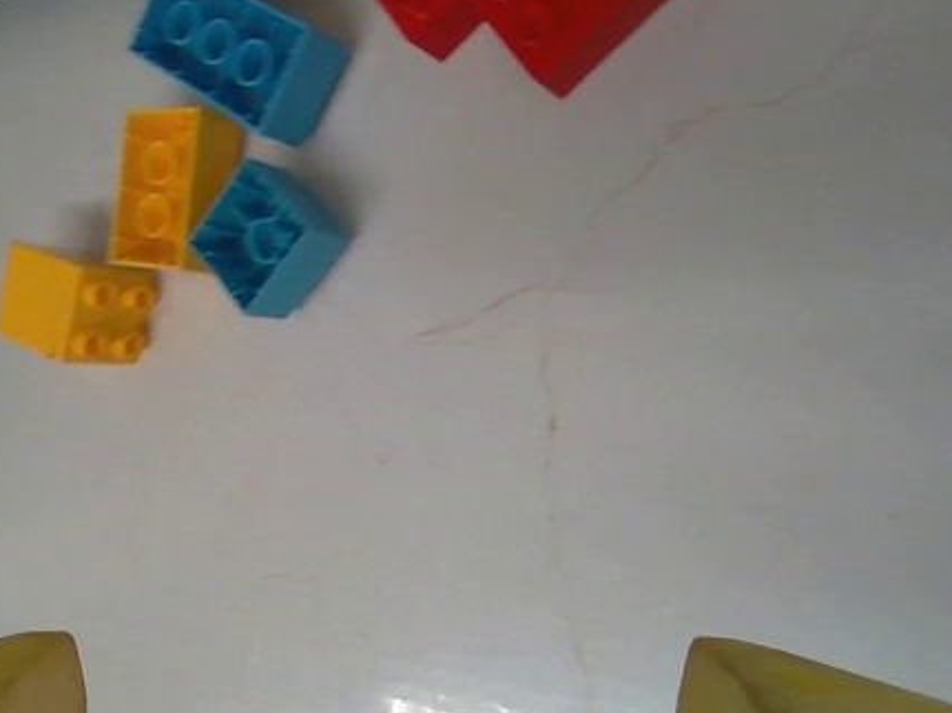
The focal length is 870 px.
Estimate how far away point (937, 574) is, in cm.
17.3
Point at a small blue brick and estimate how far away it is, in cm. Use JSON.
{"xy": [268, 235], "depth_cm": 25.5}
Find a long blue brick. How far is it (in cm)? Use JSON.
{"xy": [238, 47], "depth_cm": 24.7}
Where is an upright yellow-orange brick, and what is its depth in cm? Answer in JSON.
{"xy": [171, 182], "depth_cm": 26.2}
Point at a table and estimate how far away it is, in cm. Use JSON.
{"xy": [618, 503], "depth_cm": 20.8}
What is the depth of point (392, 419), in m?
0.242
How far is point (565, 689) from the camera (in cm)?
21.5
